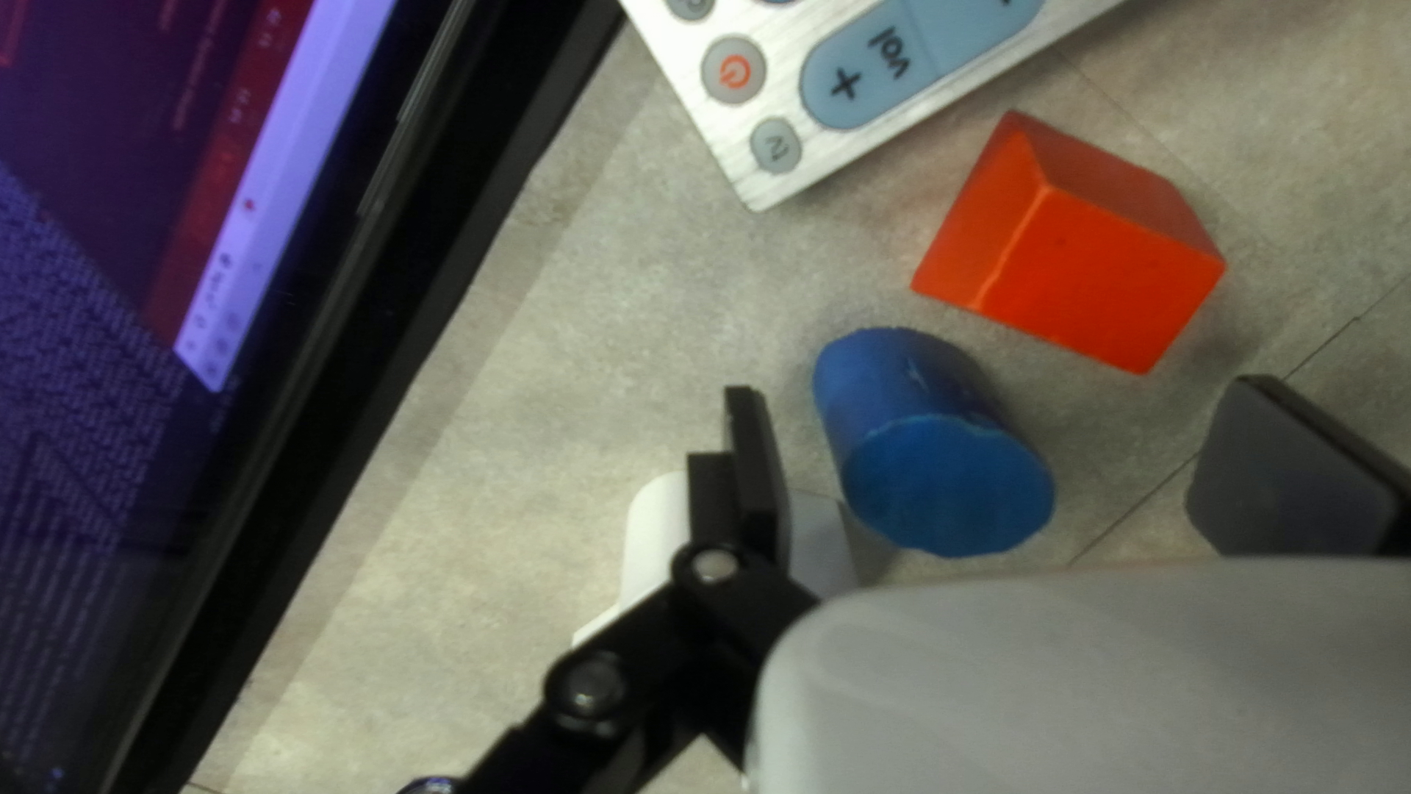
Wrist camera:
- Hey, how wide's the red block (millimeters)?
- 48 mm
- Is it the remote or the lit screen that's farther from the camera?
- the lit screen
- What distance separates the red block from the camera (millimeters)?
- 136 mm
